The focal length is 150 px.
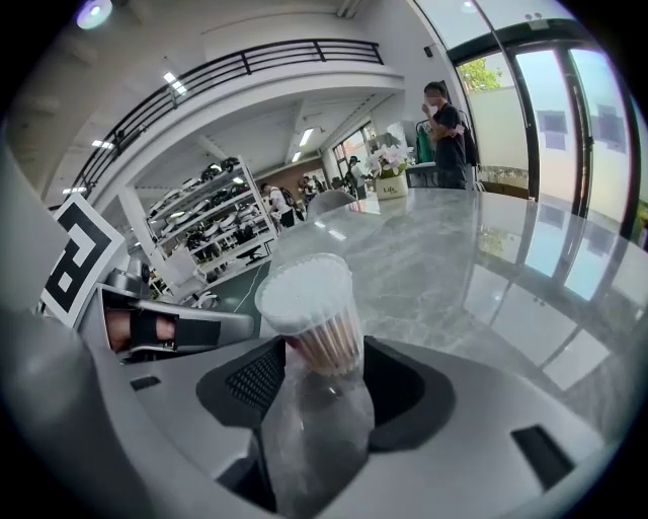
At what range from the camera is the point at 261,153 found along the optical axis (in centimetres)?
390.3

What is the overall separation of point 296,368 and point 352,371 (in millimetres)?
47

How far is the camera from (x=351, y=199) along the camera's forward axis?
33.03 inches

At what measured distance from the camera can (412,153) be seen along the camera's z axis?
228.3cm

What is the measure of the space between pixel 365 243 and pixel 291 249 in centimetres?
18.0

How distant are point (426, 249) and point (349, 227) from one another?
0.676 feet

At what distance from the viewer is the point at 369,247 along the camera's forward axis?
248 mm

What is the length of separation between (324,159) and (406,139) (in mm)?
3269

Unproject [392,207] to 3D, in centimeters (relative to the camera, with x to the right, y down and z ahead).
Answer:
(20.3, -16.6, 41.2)

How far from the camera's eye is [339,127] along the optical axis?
3925 mm

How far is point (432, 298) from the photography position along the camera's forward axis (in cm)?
12.3

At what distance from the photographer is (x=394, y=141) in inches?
97.35

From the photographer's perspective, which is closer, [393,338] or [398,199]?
[393,338]

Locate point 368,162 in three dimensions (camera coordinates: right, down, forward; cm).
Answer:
(16.4, -36.9, 48.7)

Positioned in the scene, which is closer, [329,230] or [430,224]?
[430,224]

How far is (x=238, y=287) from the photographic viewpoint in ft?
6.594

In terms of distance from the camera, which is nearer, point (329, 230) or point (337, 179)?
point (329, 230)
